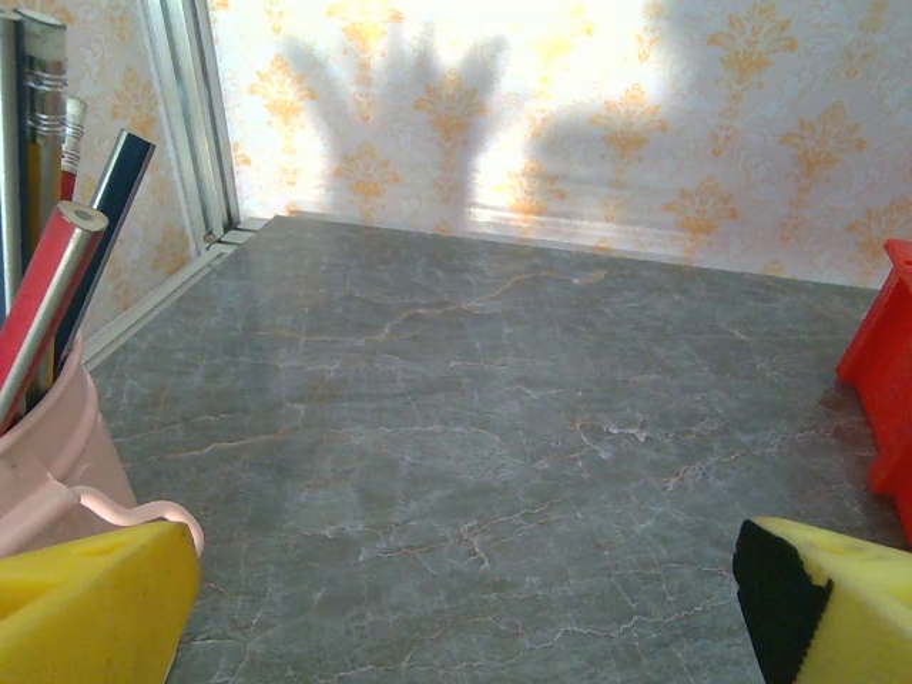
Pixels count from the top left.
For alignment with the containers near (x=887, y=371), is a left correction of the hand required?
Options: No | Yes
No
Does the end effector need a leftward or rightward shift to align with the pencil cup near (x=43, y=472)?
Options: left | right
left
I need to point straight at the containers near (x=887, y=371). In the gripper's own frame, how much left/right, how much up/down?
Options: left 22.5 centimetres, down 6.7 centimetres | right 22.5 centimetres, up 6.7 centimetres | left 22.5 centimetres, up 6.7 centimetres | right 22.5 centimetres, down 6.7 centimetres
right 22.5 centimetres, down 6.7 centimetres
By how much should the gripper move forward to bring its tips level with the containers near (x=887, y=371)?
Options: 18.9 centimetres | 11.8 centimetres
18.9 centimetres
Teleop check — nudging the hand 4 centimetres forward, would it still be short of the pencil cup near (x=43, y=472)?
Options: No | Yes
No
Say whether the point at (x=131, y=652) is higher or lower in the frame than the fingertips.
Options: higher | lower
lower
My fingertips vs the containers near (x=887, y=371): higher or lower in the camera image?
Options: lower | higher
lower
